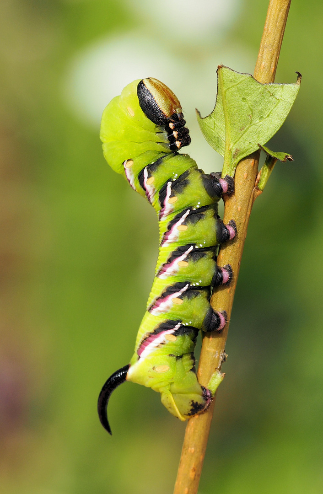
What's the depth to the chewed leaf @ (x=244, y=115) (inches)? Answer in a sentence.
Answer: The camera is separated from the chewed leaf @ (x=244, y=115) by 4.2 in.
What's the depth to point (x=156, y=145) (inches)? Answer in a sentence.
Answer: The camera is separated from point (x=156, y=145) by 5.1 in.
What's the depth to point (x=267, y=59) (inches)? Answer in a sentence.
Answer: The camera is separated from point (x=267, y=59) by 4.0 in.
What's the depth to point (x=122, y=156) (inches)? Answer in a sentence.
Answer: The camera is separated from point (x=122, y=156) by 5.2 in.
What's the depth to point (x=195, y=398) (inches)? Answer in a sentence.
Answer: The camera is separated from point (x=195, y=398) by 4.7 in.
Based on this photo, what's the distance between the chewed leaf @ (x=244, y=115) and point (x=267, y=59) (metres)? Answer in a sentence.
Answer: Taking depth into account, the chewed leaf @ (x=244, y=115) and point (x=267, y=59) are 0.011 m apart.
